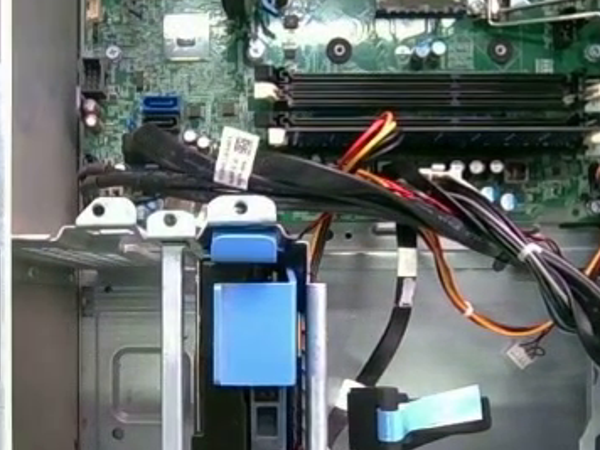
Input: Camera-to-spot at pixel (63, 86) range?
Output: 28.7 cm
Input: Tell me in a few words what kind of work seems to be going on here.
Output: Servicing or disassembling a desktop computer
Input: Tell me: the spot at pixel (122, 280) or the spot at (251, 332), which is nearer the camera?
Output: the spot at (251, 332)
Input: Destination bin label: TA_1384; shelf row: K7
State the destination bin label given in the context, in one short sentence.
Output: The destination bin label is TA_1384.
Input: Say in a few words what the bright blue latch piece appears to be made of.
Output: Molded plastic
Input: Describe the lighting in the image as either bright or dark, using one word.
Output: Bright
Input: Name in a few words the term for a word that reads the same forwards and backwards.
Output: A palindrome
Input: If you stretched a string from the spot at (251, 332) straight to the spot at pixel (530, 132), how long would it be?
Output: 18.5 cm
